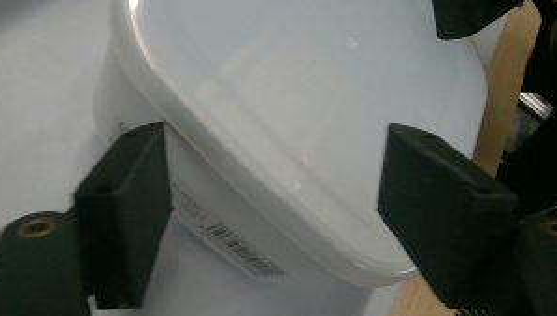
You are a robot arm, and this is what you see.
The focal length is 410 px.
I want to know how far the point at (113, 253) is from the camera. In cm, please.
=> 6.8 cm from the camera.
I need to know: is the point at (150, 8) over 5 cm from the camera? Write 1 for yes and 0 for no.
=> 1
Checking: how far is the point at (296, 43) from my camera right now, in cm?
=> The point at (296, 43) sits about 13.6 cm away.
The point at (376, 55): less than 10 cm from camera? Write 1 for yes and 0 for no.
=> 0
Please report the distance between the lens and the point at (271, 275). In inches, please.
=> About 5.5 in from the camera.
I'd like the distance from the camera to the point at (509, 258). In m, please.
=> Looks like 0.077 m.
